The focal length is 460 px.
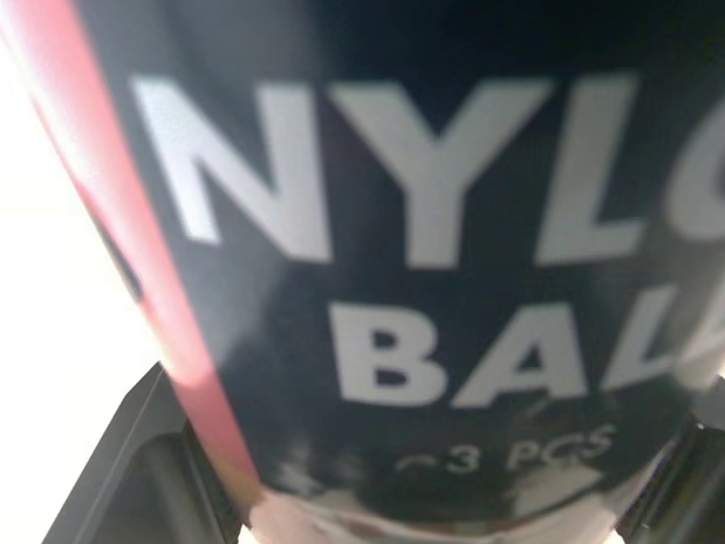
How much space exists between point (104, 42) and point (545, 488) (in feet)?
0.243

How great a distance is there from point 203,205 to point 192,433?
0.111 feet

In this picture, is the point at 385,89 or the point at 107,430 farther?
the point at 107,430

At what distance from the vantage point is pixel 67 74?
44mm

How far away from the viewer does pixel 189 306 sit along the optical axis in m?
0.055

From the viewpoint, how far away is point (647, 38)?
35 millimetres

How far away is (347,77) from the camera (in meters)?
0.037

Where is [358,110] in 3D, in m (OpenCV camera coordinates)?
(0.000, -0.014, 0.039)

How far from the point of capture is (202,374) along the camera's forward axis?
6.2cm

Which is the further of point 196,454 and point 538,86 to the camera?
point 196,454

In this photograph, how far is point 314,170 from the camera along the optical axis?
4.2cm

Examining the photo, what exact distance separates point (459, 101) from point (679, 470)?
5.8cm

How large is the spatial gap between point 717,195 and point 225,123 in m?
0.046

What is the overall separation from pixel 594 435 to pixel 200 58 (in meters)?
0.063

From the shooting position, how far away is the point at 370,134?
39 mm

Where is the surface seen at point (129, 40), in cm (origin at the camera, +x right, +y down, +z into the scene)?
(-2.0, -2.0, 3.9)

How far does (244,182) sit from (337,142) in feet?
0.033

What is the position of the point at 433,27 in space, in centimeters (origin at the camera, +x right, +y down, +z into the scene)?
(0.5, -1.9, 3.5)

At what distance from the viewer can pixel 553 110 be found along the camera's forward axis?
0.038 m

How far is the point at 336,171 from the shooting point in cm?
4.1
